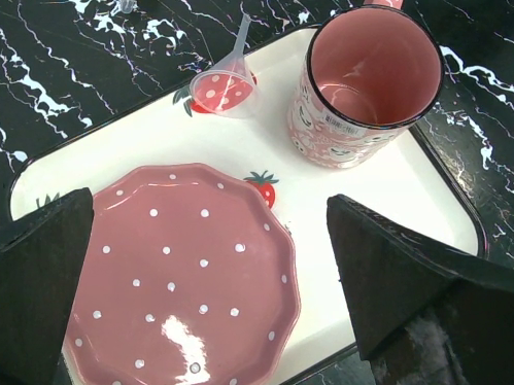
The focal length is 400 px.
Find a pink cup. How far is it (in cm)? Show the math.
Location: (374, 69)
Endpoints: (291, 137), (422, 29)
Size in pixels = sqrt((422 - 291)^2 + (137 - 29)^2) = 170 px
Actual size ≈ 12.6 cm
Distance = focal length * actual size / size in pixels = 400 * 12.6 / 170 = 29.6 cm
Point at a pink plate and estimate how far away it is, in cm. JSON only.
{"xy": [186, 305], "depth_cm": 32.3}
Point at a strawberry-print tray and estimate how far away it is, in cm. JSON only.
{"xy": [399, 182], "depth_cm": 34.6}
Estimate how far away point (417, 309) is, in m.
0.086
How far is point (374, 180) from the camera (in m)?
0.348
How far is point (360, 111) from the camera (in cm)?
35.5
